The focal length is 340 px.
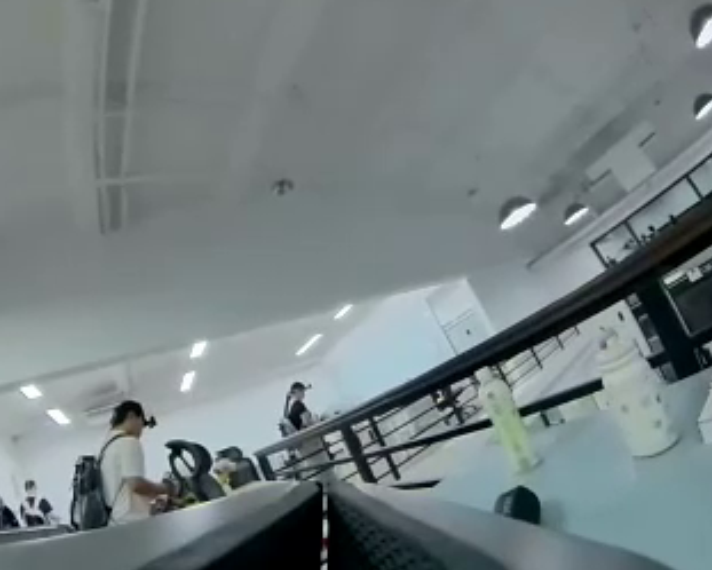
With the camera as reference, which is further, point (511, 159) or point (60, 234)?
point (511, 159)

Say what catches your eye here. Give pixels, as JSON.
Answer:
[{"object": "glasses case", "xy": [516, 509]}]

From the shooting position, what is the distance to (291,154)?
3590mm

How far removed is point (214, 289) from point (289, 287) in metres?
0.86

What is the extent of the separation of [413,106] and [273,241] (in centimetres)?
221.0

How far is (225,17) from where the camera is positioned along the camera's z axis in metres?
2.08

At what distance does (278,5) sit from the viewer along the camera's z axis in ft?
7.23

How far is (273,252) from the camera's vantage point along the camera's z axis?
150.65 inches

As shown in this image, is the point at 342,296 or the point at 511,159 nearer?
the point at 342,296

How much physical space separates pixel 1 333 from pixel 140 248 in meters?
1.54

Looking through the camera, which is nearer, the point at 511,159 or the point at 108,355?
the point at 108,355

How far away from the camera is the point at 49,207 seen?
2422 mm

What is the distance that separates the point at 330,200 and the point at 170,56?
2.60 metres

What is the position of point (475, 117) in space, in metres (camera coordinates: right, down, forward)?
(1.563, -2.171, 4.243)

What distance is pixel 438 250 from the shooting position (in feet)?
17.65

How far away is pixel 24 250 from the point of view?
2447 mm

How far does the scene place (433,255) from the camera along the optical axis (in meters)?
5.30

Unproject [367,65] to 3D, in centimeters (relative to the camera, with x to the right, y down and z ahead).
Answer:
(14.0, -208.8, 303.1)
